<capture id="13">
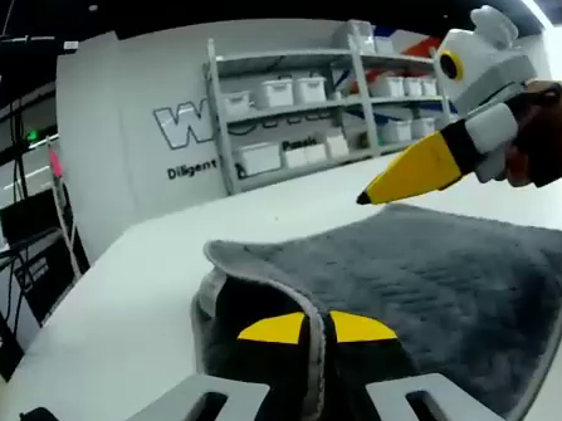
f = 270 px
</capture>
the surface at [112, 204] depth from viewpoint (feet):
7
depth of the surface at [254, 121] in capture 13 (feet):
9
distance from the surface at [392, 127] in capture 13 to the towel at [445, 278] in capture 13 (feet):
11
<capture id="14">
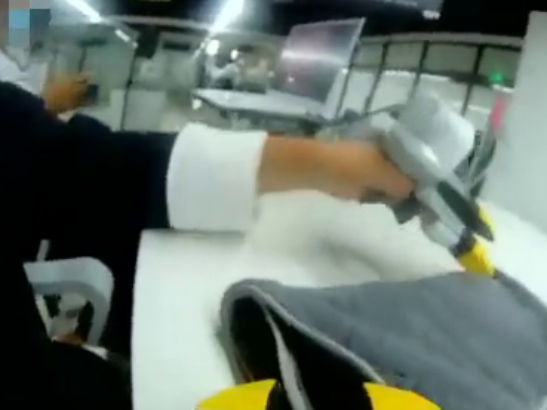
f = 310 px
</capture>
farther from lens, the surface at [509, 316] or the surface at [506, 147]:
surface at [506, 147]
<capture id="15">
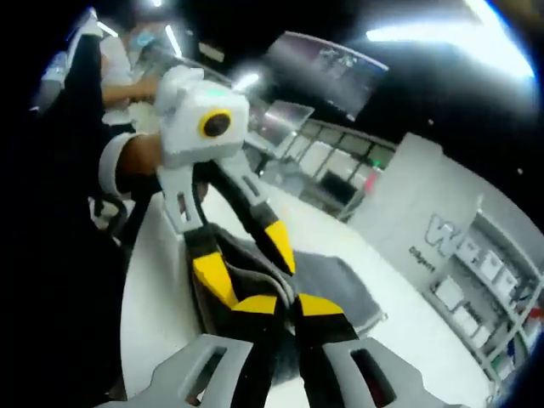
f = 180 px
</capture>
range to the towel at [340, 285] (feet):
1
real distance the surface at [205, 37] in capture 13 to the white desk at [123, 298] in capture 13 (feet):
10
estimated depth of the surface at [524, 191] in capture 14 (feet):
7
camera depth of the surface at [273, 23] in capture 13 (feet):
9
